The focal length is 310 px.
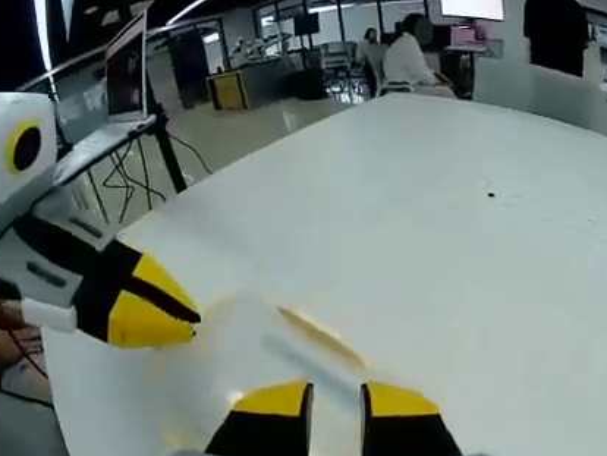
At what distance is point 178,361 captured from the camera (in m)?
0.263

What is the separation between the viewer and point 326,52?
4447 mm

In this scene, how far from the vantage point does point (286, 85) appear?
4525mm

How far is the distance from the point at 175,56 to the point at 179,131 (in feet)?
6.156

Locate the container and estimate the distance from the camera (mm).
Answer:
(279, 349), 258 mm

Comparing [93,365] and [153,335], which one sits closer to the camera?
[153,335]

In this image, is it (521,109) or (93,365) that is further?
(521,109)

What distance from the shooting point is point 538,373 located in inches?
6.81

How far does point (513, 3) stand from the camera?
2.539m

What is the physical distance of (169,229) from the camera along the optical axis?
47.5 centimetres

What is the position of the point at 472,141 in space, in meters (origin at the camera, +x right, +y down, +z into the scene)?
(0.339, -0.178, 0.540)

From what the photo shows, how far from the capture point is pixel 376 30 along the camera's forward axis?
4180 mm

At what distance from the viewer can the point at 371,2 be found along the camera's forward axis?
4.024m

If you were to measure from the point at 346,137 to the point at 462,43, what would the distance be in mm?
2521

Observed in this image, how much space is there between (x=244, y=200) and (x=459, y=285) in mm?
354

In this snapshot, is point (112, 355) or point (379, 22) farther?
point (379, 22)

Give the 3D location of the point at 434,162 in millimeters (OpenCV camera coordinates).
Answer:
(224, -115, 487)

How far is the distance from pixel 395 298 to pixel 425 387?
0.315ft
